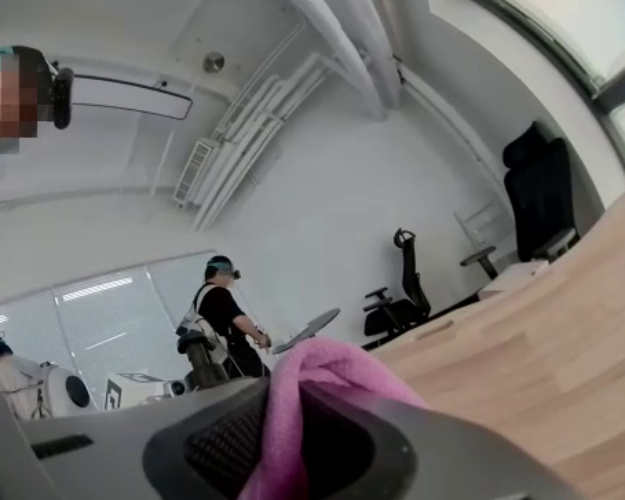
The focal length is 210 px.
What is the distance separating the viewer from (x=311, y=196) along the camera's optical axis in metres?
2.37

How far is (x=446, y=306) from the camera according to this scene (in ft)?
5.96

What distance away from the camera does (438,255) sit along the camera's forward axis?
5.987ft

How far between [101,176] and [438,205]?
359.8 centimetres

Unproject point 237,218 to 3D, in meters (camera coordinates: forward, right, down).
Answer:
(2.958, -1.099, -0.488)

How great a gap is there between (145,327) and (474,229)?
3.27 metres

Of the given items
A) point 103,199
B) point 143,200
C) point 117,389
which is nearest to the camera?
point 117,389

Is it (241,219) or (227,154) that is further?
(241,219)

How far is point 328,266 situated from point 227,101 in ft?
7.50

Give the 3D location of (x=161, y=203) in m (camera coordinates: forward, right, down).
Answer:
(2.578, -2.174, -0.752)

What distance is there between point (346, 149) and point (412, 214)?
0.93m

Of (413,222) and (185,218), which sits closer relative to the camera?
(413,222)

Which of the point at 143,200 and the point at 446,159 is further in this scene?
the point at 143,200

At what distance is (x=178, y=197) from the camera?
2.29 m

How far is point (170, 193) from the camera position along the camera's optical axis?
2.77 metres

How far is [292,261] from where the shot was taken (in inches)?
101.35

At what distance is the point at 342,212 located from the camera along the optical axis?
222.6cm

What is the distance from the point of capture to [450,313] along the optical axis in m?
0.49

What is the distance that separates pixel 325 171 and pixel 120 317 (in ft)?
8.75

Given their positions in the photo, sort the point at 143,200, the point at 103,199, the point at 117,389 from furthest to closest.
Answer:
1. the point at 143,200
2. the point at 103,199
3. the point at 117,389

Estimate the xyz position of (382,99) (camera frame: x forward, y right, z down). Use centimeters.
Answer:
(179.2, 68.9, -144.1)

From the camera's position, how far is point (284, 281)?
267.0 cm

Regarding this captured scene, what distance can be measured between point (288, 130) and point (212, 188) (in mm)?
1171
